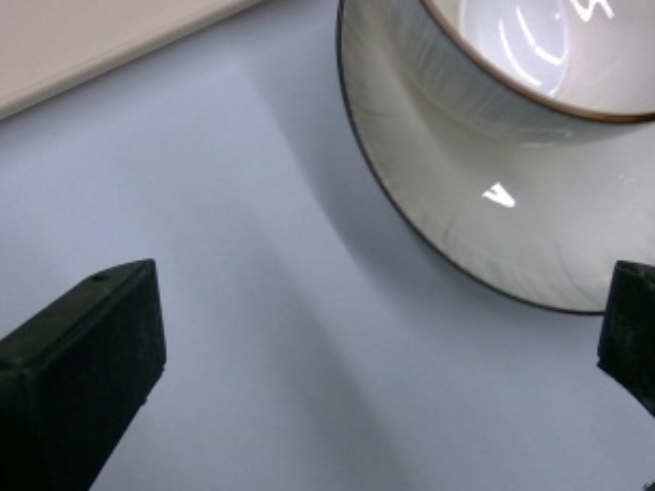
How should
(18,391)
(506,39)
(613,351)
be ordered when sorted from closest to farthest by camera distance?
(18,391), (613,351), (506,39)

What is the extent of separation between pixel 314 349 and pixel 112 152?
10.2 centimetres

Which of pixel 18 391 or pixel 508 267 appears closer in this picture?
pixel 18 391

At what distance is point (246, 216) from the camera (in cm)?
17.2

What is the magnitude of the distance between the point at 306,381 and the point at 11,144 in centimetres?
13.3

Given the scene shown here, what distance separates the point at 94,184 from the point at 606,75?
0.187 metres

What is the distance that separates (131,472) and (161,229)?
0.084 m

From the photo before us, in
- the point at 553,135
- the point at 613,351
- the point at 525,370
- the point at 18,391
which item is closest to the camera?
the point at 18,391

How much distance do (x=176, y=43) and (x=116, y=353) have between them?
139mm

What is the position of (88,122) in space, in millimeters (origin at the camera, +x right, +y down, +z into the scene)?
(-85, -44, 168)

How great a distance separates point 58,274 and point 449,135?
0.490 ft

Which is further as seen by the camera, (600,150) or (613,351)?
(600,150)

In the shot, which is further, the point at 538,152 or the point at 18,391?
the point at 538,152

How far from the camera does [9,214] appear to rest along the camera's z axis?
16.1cm

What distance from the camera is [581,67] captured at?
0.168 metres

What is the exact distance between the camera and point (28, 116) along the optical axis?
165mm

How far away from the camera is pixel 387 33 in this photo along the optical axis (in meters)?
0.161

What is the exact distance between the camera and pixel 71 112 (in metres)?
0.168

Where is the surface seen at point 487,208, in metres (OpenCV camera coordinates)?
(0.062, -0.014, 0.177)

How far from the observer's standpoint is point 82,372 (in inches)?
2.60

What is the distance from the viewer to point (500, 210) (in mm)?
177

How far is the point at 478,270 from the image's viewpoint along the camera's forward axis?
16.0 cm

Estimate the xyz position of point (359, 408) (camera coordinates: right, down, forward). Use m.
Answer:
(0.012, 0.060, 0.171)
